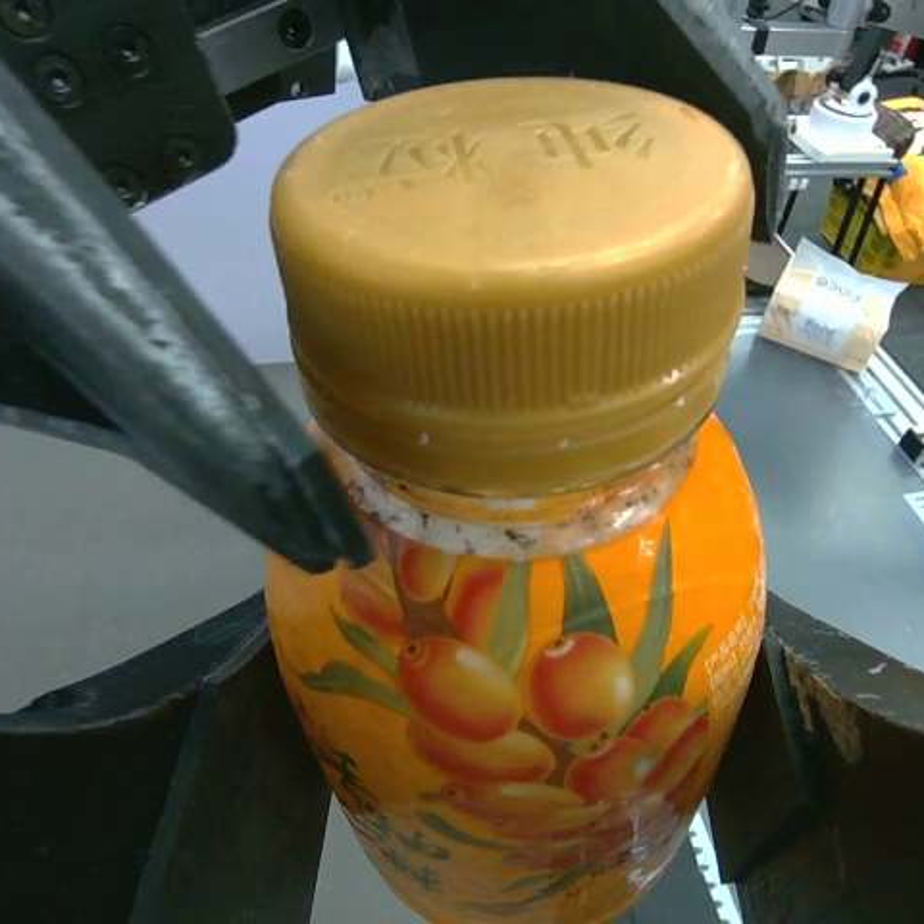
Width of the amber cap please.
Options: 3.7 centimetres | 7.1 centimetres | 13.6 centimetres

3.7 centimetres

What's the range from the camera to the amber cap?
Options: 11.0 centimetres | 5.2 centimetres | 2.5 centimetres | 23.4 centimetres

5.2 centimetres

